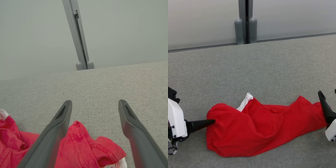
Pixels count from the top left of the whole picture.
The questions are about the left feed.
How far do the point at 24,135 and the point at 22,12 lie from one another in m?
0.623

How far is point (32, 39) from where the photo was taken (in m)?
0.674

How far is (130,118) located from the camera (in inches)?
3.07

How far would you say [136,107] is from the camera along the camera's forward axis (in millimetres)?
212

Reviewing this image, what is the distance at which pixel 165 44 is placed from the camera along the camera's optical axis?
0.584m

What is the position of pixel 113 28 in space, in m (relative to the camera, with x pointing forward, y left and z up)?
(0.579, -0.145, 0.275)

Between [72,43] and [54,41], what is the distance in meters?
0.099

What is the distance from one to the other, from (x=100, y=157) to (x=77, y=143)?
3.3 cm

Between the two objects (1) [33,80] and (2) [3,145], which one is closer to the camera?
(2) [3,145]

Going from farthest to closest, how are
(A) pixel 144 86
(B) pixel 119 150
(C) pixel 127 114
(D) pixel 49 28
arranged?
(D) pixel 49 28
(A) pixel 144 86
(B) pixel 119 150
(C) pixel 127 114

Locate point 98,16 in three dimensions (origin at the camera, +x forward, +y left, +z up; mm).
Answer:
(559, -71, 318)

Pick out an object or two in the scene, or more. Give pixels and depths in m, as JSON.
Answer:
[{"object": "red hem", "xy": [86, 144], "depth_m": 0.129}]

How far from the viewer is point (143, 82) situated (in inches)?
10.56

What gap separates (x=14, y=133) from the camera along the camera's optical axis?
186 millimetres

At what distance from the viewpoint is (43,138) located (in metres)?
0.066

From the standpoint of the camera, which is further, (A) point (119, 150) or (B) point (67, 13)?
(B) point (67, 13)

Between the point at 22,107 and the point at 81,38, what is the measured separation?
1.618 ft

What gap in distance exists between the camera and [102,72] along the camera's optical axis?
1.151 feet
